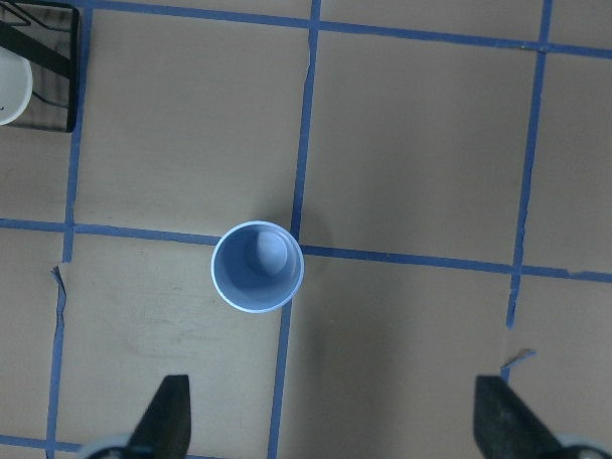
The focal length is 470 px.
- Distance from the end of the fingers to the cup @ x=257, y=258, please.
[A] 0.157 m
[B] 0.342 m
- [B] 0.342 m
